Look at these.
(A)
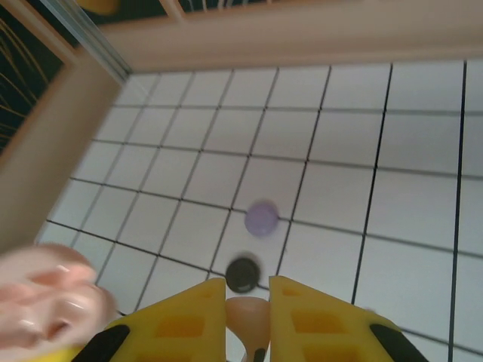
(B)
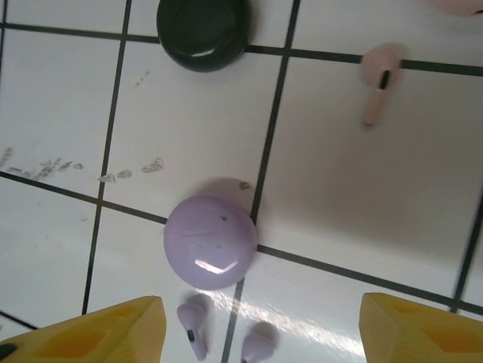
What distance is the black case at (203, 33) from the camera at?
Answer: About 150 mm
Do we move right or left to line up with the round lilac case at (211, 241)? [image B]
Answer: Left
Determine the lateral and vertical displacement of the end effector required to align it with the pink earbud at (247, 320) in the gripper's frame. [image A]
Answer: 0 mm to the left, 5 mm down
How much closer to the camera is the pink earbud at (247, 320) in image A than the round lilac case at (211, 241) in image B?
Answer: 60 mm
